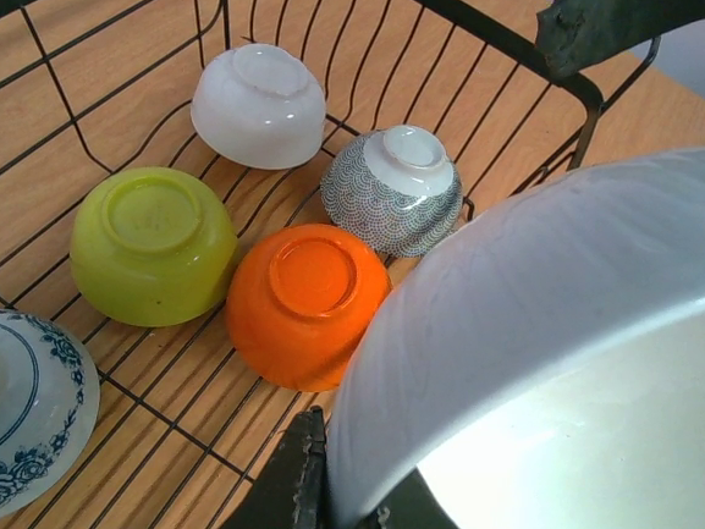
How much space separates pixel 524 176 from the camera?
0.489 m

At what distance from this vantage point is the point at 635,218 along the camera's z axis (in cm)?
6.7

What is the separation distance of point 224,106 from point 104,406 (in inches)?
8.74

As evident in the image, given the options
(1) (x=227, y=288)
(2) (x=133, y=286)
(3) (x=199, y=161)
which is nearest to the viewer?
(2) (x=133, y=286)

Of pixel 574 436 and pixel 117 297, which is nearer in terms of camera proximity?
pixel 574 436

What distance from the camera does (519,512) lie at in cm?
13.5

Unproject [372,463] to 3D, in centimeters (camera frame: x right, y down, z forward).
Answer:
(0.3, 2.8, 6.8)

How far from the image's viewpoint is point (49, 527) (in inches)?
10.36

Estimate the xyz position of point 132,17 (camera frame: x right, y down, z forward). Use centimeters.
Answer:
(-22.0, -24.7, 47.0)

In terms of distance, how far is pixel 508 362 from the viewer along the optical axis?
61 mm

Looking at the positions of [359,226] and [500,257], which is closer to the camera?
[500,257]

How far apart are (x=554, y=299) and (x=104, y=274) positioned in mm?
280

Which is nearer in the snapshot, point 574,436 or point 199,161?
point 574,436

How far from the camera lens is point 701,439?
13.0 cm

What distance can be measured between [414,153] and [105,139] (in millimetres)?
259

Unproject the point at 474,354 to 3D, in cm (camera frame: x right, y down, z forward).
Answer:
(1.6, 1.2, 6.4)

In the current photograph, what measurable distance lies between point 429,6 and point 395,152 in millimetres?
94

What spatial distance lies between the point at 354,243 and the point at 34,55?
358 mm

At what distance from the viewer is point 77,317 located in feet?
1.052

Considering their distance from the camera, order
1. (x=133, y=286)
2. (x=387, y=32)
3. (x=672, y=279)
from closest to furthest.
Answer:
(x=672, y=279)
(x=133, y=286)
(x=387, y=32)

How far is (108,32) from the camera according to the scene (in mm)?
453

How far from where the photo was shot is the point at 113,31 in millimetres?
455

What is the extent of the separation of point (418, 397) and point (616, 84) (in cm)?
66.9
